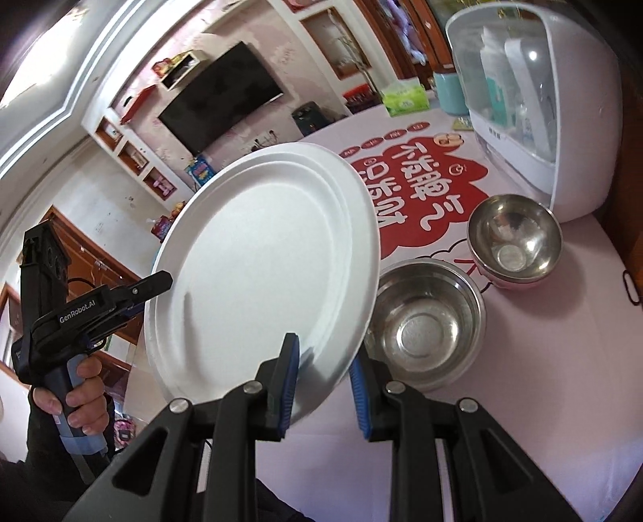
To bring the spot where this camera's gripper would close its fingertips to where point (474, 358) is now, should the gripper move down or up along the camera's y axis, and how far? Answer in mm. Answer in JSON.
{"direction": "down", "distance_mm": 37}

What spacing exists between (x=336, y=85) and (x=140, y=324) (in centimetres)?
356.2

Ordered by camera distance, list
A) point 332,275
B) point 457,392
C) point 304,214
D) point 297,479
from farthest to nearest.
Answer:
point 297,479, point 457,392, point 304,214, point 332,275

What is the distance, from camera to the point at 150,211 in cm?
308.6

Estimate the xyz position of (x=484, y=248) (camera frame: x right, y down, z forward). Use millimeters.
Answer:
(180, -32, 232)

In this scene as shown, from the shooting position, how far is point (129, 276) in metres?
2.66

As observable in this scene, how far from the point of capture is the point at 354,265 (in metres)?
0.11

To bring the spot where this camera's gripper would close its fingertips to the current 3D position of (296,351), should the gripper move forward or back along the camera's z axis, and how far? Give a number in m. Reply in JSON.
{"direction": "back", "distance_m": 0.024}

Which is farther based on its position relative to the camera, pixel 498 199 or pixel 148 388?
pixel 148 388

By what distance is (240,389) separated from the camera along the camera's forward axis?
7.4cm

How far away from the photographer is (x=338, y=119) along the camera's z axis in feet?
5.79

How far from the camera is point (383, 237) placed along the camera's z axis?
0.38 m

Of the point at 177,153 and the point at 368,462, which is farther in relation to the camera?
the point at 177,153

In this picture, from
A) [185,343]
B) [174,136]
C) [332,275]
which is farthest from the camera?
[174,136]

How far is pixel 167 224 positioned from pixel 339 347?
2742 mm

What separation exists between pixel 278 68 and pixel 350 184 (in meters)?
2.10

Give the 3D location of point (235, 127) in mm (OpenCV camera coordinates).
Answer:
(-797, -1362, 1851)

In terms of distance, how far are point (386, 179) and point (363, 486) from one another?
1.673 feet

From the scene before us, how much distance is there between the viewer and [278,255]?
15.2cm

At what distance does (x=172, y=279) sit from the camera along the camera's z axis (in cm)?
19.8

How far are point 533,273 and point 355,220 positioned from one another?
0.725 feet

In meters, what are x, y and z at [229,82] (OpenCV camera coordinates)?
(-0.764, -1.594, 1.441)

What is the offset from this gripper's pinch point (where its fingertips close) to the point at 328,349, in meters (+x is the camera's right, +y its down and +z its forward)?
(0.002, -0.005, -0.026)

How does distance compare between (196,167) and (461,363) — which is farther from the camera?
(196,167)

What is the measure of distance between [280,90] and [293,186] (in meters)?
2.02

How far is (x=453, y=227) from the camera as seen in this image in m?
0.32

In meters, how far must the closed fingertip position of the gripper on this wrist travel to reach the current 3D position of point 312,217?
0.07
